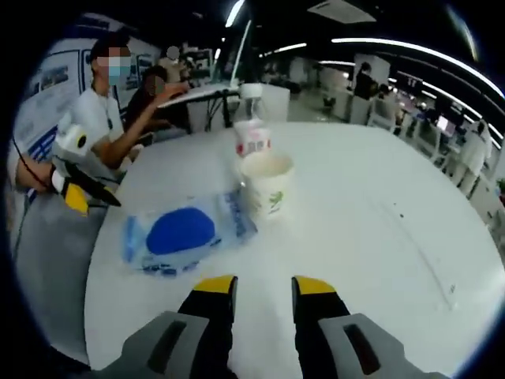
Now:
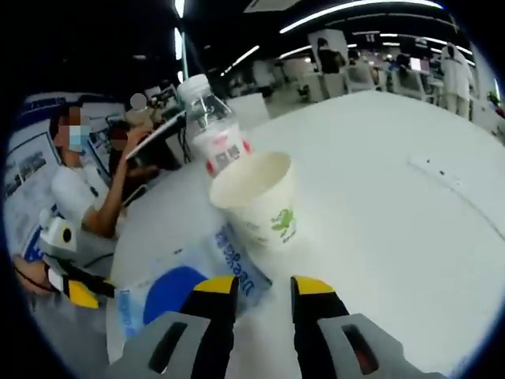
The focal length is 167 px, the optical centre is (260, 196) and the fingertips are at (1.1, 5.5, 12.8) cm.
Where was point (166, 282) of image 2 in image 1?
[176, 217]
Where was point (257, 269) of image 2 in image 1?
[251, 221]
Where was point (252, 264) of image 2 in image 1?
[247, 218]
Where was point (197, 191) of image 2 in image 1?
[213, 157]
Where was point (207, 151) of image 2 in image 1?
[244, 137]
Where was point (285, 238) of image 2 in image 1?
[272, 209]
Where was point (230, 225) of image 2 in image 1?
[238, 190]
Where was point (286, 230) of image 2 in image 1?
[274, 205]
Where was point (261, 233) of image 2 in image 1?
[261, 200]
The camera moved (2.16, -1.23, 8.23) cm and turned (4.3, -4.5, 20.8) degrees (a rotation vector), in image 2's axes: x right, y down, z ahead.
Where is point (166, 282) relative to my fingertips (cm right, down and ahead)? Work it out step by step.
Match in image 1: (176, 217)
Lens distortion: too large to triangulate
Estimated depth ≈ 15.5 cm
Right of the camera ≈ -11.1 cm
Down from the camera ≈ 10.1 cm
From the fingertips = (right, down, depth) - fingertips = (-11.1, 10.1, 15.5) - (1.1, 5.5, 12.8) = (-12.2, 4.6, 2.7) cm
Between the fingers? no
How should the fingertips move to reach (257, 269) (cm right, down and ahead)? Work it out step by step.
Match in image 1: (251, 221)
Lens distortion: too large to triangulate
Estimated depth ≈ 13.0 cm
Right of the camera ≈ -0.3 cm
Down from the camera ≈ 6.1 cm
From the fingertips = (right, down, depth) - fingertips = (-0.3, 6.1, 13.0) - (1.1, 5.5, 12.8) = (-1.4, 0.6, 0.2) cm
Between the fingers? yes
